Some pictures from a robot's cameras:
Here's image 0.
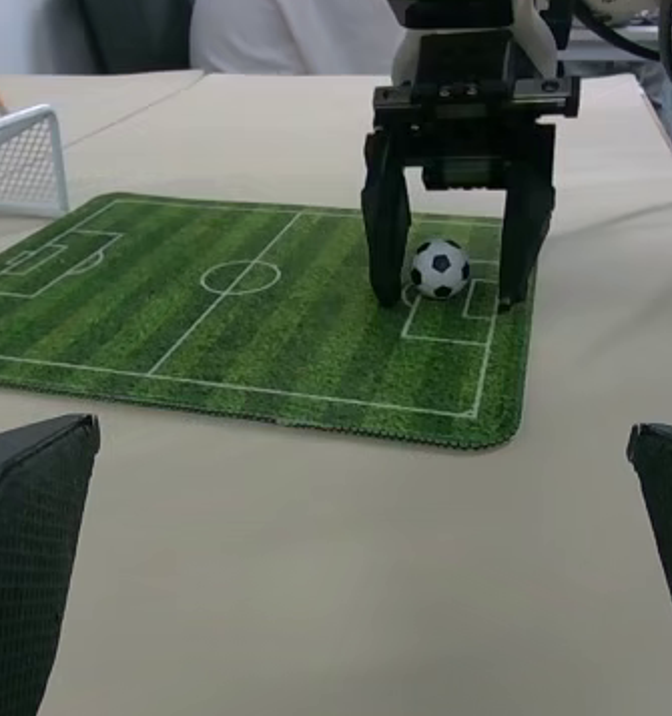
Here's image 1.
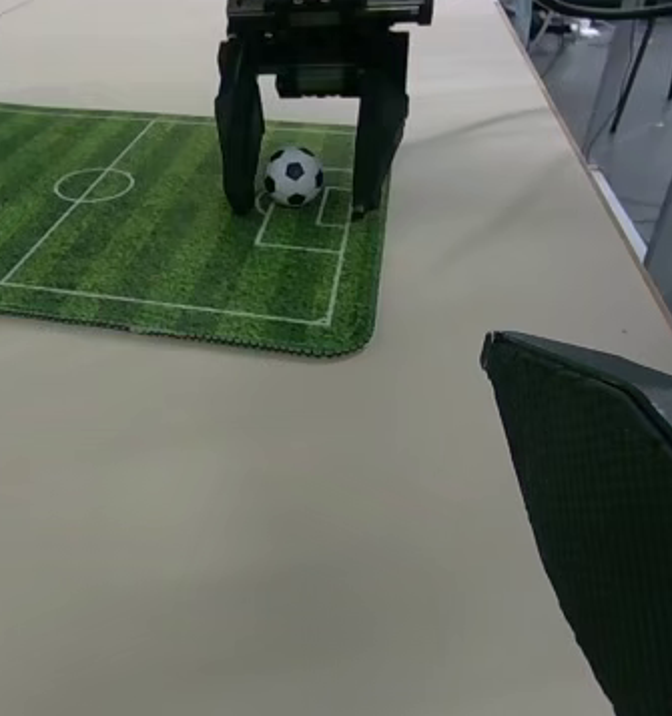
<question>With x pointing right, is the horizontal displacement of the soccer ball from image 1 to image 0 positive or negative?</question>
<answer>Positive</answer>
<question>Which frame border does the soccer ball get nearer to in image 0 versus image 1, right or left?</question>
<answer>Right</answer>
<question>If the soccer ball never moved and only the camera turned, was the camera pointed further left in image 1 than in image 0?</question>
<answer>No</answer>
